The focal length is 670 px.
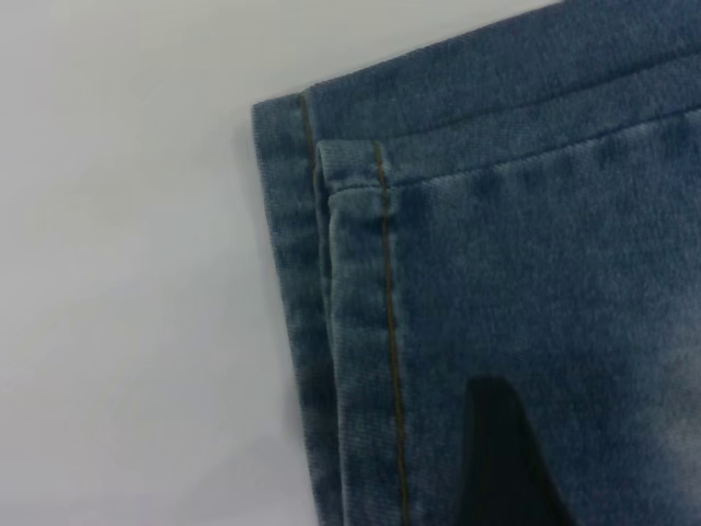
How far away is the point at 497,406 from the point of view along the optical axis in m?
0.11

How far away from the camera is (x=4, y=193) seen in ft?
0.63

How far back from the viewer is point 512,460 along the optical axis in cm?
9.6

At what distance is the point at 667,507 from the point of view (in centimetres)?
13.3
